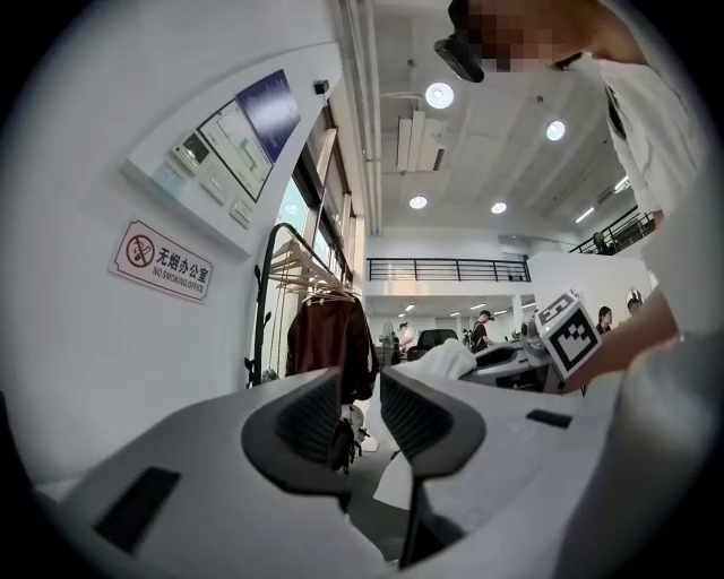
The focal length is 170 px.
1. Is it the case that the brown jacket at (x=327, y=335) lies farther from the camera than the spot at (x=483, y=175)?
No.
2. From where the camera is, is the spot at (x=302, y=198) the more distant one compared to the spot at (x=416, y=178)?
No.
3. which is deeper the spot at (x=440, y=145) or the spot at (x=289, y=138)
That's the spot at (x=440, y=145).
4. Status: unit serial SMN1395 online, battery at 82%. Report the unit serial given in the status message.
SMN1395
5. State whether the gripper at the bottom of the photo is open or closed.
Open
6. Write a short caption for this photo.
Fisheye gripper view of a bright office
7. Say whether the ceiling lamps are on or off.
On
